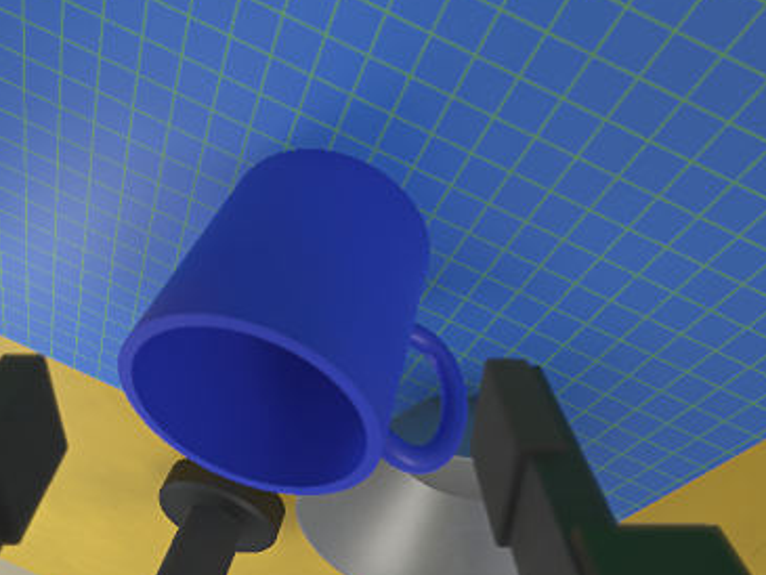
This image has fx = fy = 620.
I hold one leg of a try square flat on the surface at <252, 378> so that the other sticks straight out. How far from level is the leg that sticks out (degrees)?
0
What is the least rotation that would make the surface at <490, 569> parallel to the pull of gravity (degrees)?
33
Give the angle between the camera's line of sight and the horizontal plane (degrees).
47
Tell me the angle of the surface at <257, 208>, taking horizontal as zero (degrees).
90
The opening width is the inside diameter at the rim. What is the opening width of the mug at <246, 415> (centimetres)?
8
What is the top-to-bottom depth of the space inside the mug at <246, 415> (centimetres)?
9
